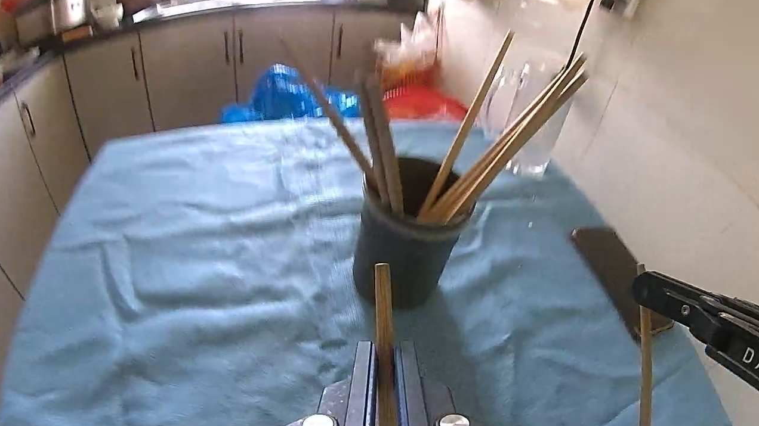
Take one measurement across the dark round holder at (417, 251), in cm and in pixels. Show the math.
Real span ≈ 12.1 cm
Opposite edges: (403, 308), (422, 159)
Apparent span = √((422 - 403)² + (308 - 159)²) = 150 px
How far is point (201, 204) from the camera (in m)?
0.36
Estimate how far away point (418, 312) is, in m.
0.30
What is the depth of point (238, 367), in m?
0.24
